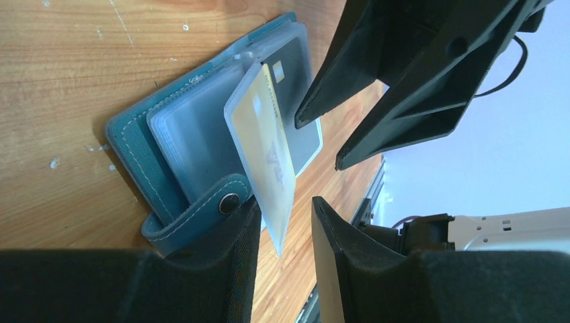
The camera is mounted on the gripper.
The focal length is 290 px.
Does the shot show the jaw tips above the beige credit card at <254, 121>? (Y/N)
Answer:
N.
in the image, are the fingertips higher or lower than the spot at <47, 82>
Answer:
Lower.
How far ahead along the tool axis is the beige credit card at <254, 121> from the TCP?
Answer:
Approximately 18 millimetres.
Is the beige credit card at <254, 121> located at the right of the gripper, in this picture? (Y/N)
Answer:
N
